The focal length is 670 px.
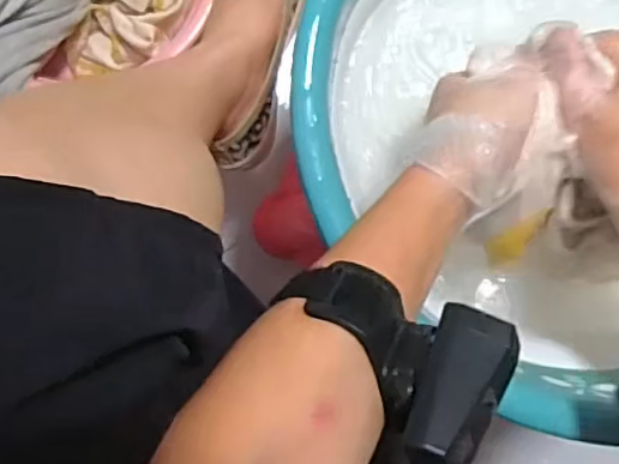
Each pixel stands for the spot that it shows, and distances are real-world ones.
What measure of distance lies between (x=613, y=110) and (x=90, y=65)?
0.546 meters

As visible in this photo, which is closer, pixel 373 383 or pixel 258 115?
pixel 373 383

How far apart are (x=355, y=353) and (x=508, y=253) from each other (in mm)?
180

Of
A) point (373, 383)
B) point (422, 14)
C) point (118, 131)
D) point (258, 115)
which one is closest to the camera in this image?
point (118, 131)

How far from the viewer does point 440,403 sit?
28.8 cm

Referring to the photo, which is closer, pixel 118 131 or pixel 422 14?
pixel 118 131

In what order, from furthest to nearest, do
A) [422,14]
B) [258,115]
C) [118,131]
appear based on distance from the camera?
1. [258,115]
2. [422,14]
3. [118,131]

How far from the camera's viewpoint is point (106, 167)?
0.241m

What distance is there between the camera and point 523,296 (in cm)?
52.0

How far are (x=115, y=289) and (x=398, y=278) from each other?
0.155m

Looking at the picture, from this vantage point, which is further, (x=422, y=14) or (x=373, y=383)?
(x=422, y=14)

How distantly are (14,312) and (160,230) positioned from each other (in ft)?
0.204

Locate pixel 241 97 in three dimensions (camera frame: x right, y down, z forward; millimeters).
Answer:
(-55, -108, 522)

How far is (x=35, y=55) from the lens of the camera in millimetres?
619

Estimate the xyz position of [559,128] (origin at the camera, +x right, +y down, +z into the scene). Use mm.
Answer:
(143, -63, 408)

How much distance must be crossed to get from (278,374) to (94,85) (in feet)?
0.569

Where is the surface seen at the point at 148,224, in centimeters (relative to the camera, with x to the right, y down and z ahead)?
(-5.7, -0.3, 23.3)

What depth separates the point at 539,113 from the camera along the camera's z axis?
1.337 feet

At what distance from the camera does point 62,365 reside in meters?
0.196

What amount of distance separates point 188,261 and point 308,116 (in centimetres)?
16.1

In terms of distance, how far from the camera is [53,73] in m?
0.709

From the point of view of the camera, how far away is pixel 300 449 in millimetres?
262

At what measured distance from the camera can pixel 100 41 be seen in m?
0.717
